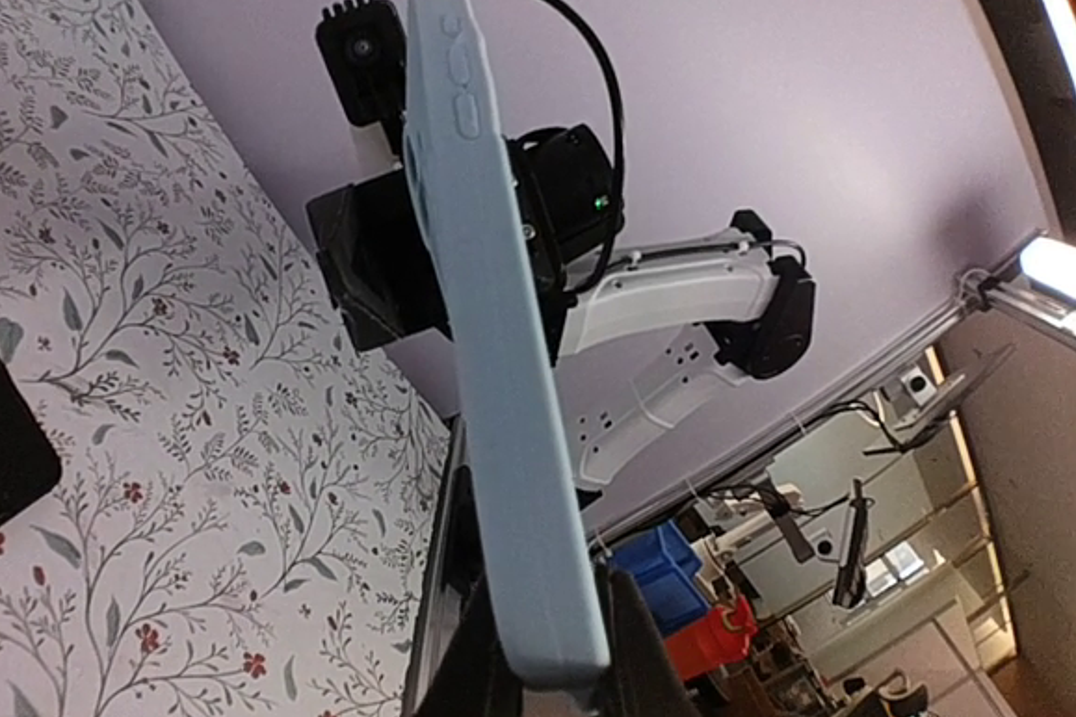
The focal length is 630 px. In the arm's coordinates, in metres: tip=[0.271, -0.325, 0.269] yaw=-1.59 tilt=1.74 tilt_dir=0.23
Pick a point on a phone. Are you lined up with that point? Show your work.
Phone: at (21, 461)
Going straight down, the gripper lands: below the picture
Error right in the picture ≈ -0.104 m
Error up in the picture ≈ 0.123 m
Picture right, in the arm's axes = (cos(yaw), sin(yaw)) = (cos(-1.59), sin(-1.59)) = (-0.019, -1.000)
Picture up, in the arm's axes = (-sin(yaw), cos(yaw)) = (1.000, -0.019)
Move = error right × picture right + error up × picture up = -0.104 × (-0.019, -1.000) + 0.123 × (1.000, -0.019) = (0.125, 0.102) m
Target = tip + move = (0.271, -0.325) + (0.125, 0.102) = (0.396, -0.223) m
Distance to move = √(0.125² + 0.102²) = 0.161 m
Lined up (within 0.02 m)? 0.161 ≥ 0.02, so no
